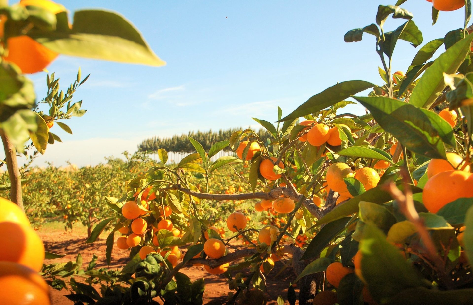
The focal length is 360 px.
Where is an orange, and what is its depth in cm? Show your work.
Location: (446, 164)
Opposite edges: (427, 168), (464, 161)
Size in pixels = √((464 - 427)² + (168 - 161)²) = 38 px
Actual size ≈ 6.0 cm
Distance from the camera = focal length × actual size / size in pixels = 360 × 6.0 / 38 = 56.8 cm
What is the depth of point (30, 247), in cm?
45.5
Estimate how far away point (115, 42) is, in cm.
38.1
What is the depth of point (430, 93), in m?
0.60
